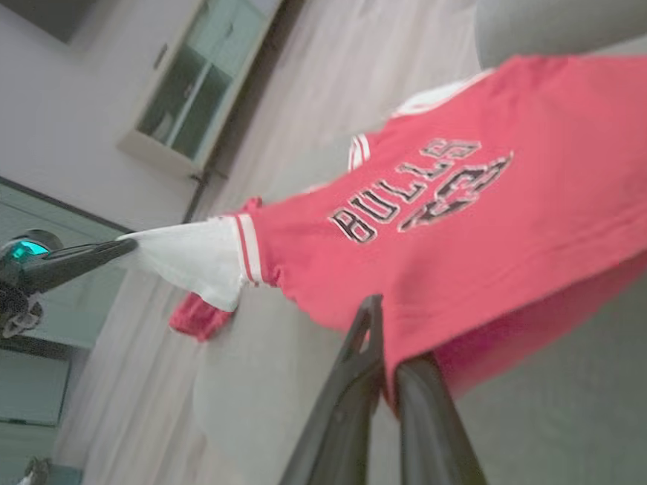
**Question:** What distance is point (93, 317) from the camera at? Answer in m.
**Answer:** 2.76 metres.

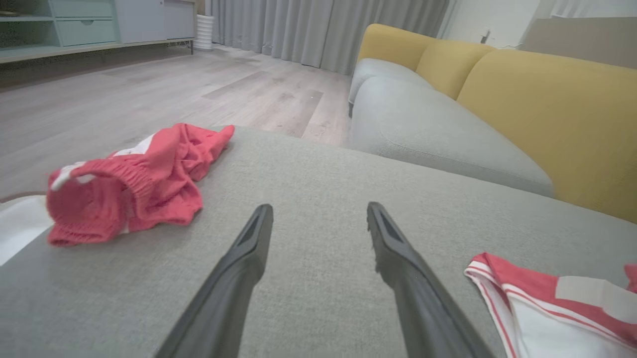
**Question:** What distance is point (357, 44) from the camera at? Answer in m.
**Answer:** 3.36 metres.

